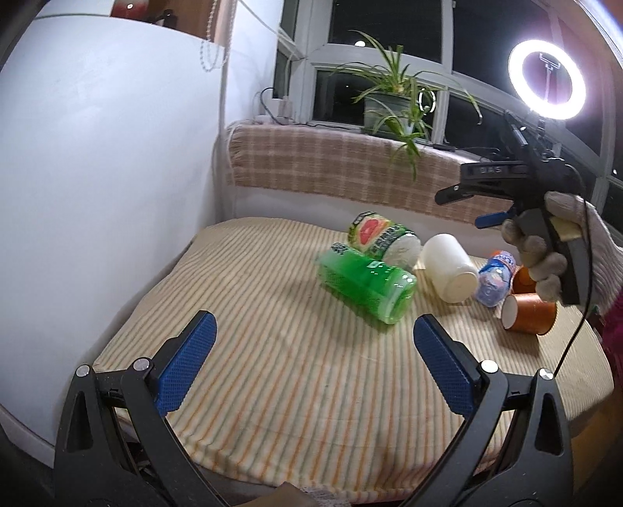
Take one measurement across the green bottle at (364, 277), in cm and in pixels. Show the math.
True span ≈ 5.6 cm
Edges: (354, 301), (373, 259)
Apparent span = √((373 - 354)² + (301 - 259)²) = 46 px
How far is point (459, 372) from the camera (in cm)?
6.3
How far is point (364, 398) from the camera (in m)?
0.191
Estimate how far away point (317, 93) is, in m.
1.076
